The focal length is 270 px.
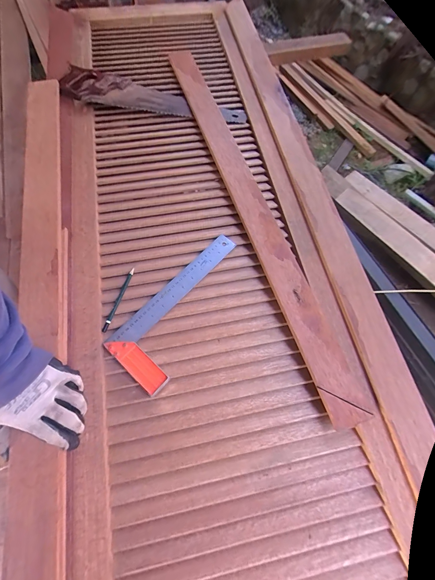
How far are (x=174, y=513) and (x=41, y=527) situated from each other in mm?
162

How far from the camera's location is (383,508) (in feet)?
1.24

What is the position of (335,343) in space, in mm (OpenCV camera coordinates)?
(198, 89, 448)

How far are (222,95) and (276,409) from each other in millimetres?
807

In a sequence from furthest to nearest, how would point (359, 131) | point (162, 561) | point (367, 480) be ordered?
1. point (359, 131)
2. point (367, 480)
3. point (162, 561)

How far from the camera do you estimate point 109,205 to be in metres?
0.57

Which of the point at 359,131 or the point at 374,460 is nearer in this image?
the point at 374,460

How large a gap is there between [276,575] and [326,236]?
52.1 centimetres

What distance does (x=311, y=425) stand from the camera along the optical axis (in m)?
0.42

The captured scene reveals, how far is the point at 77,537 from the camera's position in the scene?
349 mm

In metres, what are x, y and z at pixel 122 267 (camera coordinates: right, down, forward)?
(-0.183, -0.043, 0.512)

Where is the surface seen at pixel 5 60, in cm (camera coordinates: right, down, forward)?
(-108.8, -118.1, 137.1)

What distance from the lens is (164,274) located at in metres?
0.51

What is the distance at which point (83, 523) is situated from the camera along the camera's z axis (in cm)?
35.5

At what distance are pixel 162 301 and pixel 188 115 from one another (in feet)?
1.53

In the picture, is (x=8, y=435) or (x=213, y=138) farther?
(x=213, y=138)

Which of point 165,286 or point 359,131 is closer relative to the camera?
point 165,286

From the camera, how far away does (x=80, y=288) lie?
0.48m

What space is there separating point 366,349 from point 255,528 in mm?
313

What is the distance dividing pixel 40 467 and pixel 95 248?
34.9 cm

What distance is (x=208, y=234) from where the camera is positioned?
540mm

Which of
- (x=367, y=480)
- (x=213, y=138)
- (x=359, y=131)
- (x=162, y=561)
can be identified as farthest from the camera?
(x=359, y=131)

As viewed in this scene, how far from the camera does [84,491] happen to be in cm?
36.8
